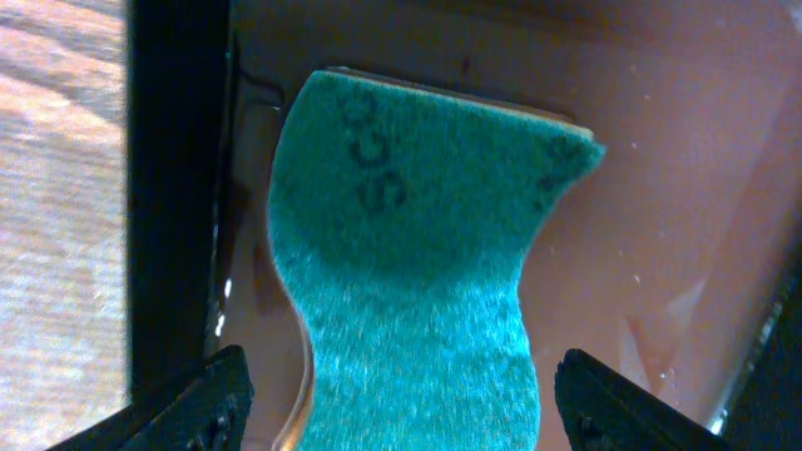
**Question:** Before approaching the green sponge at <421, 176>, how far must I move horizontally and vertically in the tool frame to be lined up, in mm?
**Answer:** 5mm right and 43mm up.

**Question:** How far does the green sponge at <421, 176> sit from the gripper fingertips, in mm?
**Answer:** 45mm.

